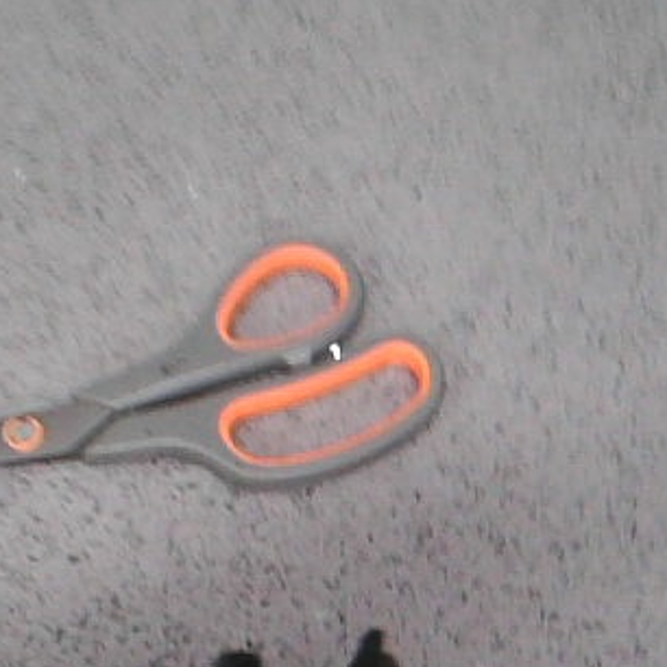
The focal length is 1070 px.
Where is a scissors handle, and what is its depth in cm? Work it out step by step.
Location: (197, 430)
Edge pixels: (254, 387), (283, 484)
Span in the image = √((283 − 254)² + (484 − 387)²) = 101 px
Real span ≈ 2.9 cm
Depth = focal length × real span / span in the image = 1070 × 2.9 / 101 = 30.7 cm
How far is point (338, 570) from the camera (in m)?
0.298
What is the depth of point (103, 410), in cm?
30.8
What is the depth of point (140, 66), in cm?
36.5
